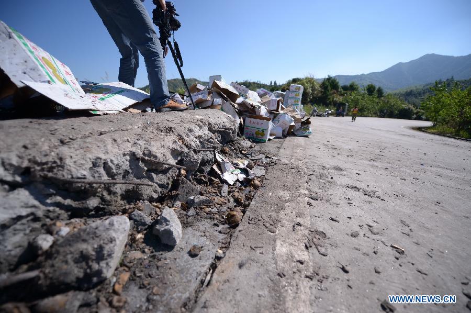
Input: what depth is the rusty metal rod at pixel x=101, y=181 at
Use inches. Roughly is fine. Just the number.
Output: 30
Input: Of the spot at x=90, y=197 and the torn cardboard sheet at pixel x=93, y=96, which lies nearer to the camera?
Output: spot at x=90, y=197
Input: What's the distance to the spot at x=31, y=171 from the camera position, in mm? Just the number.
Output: 650
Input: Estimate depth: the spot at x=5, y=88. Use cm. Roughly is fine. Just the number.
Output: 87
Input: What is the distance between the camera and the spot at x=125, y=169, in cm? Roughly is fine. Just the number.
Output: 84
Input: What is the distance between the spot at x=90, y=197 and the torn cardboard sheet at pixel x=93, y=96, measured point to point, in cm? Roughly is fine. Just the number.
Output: 77
